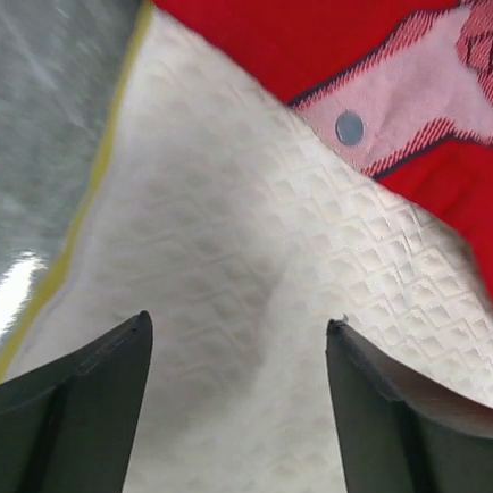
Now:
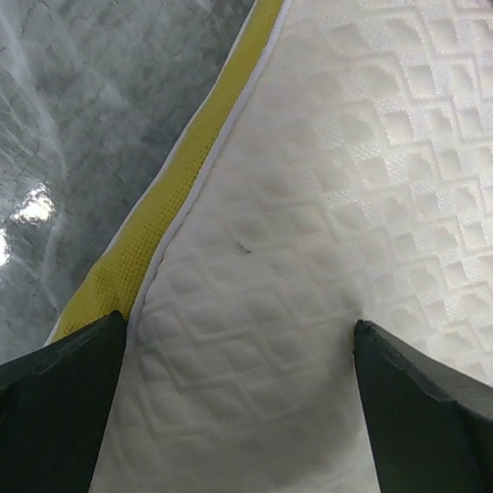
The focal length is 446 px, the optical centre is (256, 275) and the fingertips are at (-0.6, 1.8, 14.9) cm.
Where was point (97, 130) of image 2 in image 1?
[1, 234]
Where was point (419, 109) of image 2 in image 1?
[237, 190]
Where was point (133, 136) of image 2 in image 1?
[32, 234]
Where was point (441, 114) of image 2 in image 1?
[255, 191]
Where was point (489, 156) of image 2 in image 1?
[307, 213]
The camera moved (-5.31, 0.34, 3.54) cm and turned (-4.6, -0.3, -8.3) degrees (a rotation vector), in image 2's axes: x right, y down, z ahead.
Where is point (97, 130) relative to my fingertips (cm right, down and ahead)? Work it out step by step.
Match in image 1: (1, 234)
Lens distortion: small
Without the rotation = (1, 234) rotated by (4.6, 0.3, 8.3) degrees = (12, 161)
Disparity in x = 12 − 97 = -85 px
Pixels from centre = 12 − 256 = -244 px
Depth = (focal length × move right − pixels from centre × move ahead) / disparity = (446 × (-5.31) − (-244) × 3.54) / (-85) = (-2368.26 − (-863.76)) / (-85) = -1504.5 / (-85) = 17.7 cm
Right of the camera = (x − centre x) × depth / focal length = (97 − 256) × 17.7 / 446 = -6.3 cm
Down from the camera = (y − centre y) × depth / focal length = (130 − 275) × 17.7 / 446 = -5.8 cm
From the fingertips = (right, down, depth) − fingertips = (-6.3, -5.8, 17.7) − (-0.6, 1.8, 14.9) = (-5.7, -7.6, 2.8) cm
Between the fingers? no
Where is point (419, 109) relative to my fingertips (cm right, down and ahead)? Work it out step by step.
Match in image 1: (237, 190)
Lens distortion: small
Without the rotation = (237, 190) rotated by (4.6, 0.3, 8.3) degrees = (254, 151)
Disparity in x = 254 − 419 = -165 px
Pixels from centre = 254 − 256 = -2 px
Depth = (focal length × move right − pixels from centre × move ahead) / disparity = (446 × (-5.31) − (-2) × 3.54) / (-165) = (-2368.26 − (-7.08)) / (-165) = -2361.18 / (-165) = 14.3 cm
Right of the camera = (x − centre x) × depth / focal length = (419 − 256) × 14.3 / 446 = 5.2 cm
Down from the camera = (y − centre y) × depth / focal length = (109 − 275) × 14.3 / 446 = -5.3 cm
From the fingertips = (right, down, depth) − fingertips = (5.2, -5.3, 14.3) − (-0.6, 1.8, 14.9) = (5.8, -7.1, -0.6) cm
Between the fingers? no
